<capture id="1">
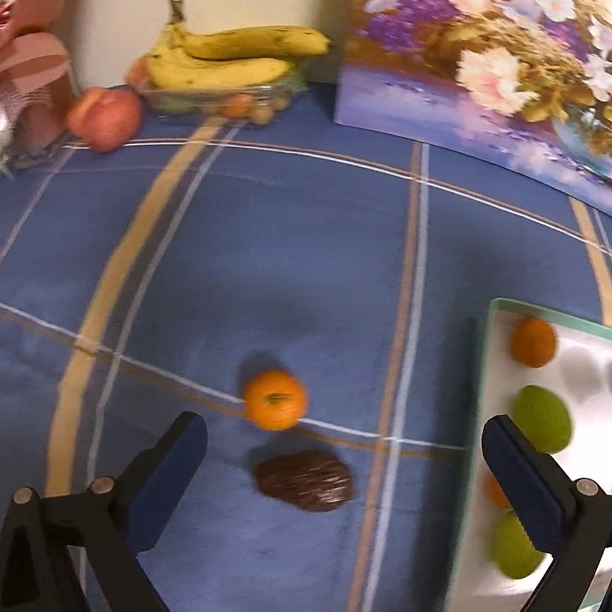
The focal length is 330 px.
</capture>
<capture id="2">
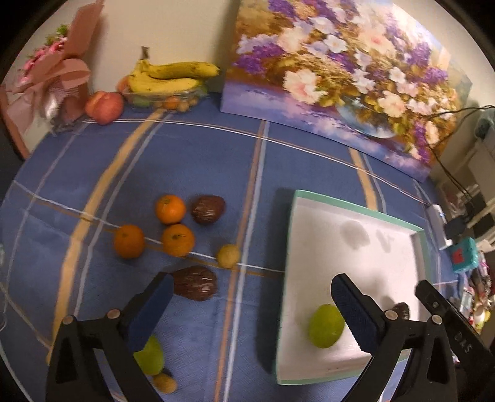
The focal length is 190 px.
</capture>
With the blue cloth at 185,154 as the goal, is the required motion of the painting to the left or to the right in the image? left
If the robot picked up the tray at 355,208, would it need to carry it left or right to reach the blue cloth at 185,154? left
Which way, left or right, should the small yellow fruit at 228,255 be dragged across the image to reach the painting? right
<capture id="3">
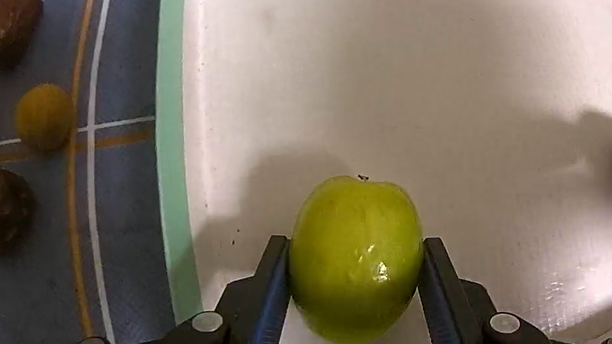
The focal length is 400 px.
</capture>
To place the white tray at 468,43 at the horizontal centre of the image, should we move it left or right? left
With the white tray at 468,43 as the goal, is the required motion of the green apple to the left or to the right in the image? right
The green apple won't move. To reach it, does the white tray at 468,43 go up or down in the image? down
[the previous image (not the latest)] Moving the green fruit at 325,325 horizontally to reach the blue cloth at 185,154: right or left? left
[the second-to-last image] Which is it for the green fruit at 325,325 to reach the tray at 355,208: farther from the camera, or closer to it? farther
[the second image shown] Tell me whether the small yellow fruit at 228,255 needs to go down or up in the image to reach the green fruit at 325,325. down
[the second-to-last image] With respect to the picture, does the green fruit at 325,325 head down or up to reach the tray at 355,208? up
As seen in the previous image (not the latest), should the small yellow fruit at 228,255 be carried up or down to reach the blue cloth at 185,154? up
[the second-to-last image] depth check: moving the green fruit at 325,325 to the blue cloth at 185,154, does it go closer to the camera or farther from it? farther
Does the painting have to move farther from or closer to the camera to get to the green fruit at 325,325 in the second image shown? closer
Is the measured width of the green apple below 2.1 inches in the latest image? yep
